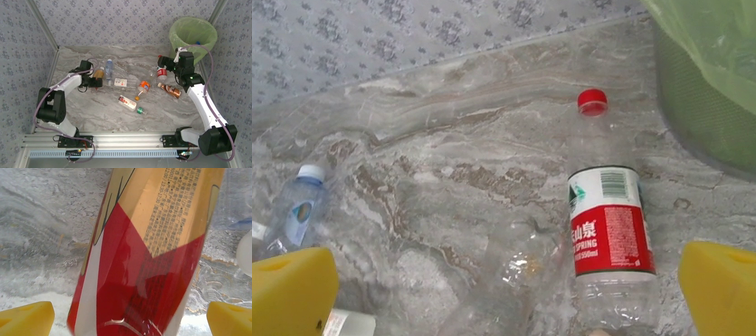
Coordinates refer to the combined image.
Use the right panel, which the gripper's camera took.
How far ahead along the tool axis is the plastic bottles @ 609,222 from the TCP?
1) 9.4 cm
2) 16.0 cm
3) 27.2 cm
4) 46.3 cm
2
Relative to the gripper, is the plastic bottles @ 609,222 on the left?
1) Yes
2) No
2
